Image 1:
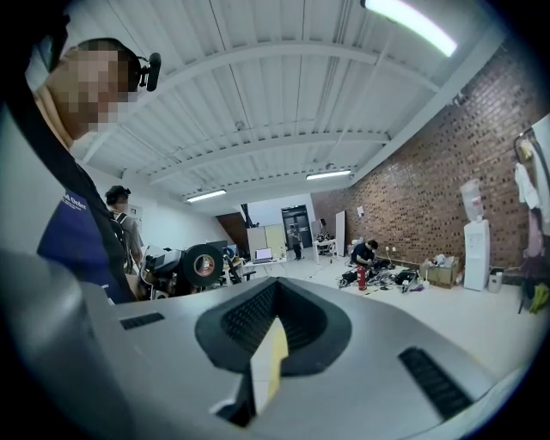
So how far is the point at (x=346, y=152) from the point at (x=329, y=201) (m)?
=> 3.58
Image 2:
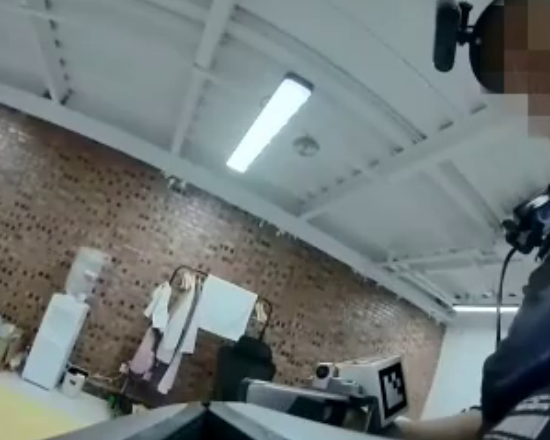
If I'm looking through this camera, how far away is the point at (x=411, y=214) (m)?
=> 2.99
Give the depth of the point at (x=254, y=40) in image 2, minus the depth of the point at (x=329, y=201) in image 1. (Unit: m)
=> -4.37
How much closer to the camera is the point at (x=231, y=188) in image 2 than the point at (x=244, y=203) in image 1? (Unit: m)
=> 1.17
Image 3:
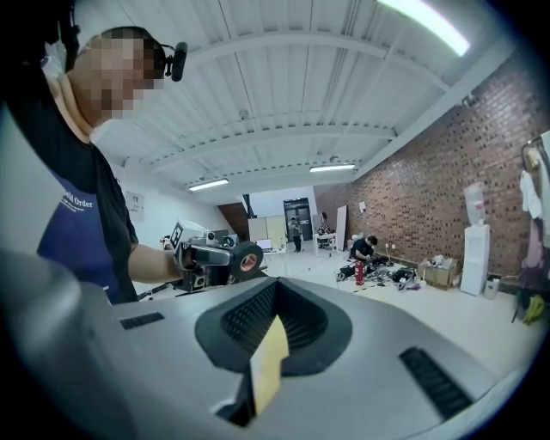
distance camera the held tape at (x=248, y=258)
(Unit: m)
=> 0.24
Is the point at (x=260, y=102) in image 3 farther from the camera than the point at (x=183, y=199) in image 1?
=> No.
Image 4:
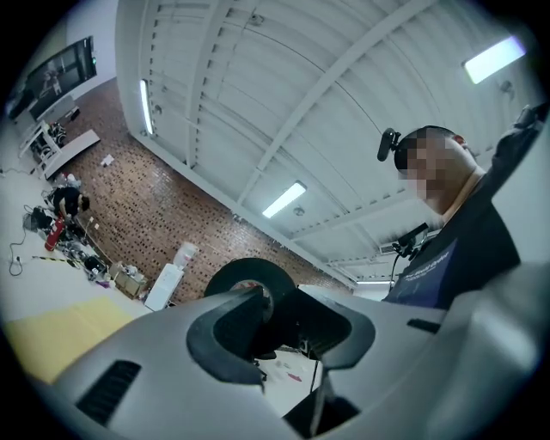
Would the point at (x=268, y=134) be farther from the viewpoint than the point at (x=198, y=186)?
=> No.
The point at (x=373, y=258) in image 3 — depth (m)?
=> 2.74
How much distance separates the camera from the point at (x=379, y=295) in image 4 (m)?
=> 3.08
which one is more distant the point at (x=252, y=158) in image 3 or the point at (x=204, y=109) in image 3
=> point at (x=252, y=158) in image 3
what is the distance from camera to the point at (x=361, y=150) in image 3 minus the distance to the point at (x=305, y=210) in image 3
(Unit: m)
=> -3.10
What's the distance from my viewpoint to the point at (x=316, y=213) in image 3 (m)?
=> 6.01
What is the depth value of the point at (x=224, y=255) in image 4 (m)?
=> 2.57
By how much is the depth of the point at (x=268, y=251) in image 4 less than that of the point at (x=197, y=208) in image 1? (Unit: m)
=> 1.34
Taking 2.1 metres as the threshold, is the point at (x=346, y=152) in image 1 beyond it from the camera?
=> Yes.
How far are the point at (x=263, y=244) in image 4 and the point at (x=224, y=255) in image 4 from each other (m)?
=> 0.94
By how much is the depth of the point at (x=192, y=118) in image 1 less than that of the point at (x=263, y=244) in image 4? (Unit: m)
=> 1.67
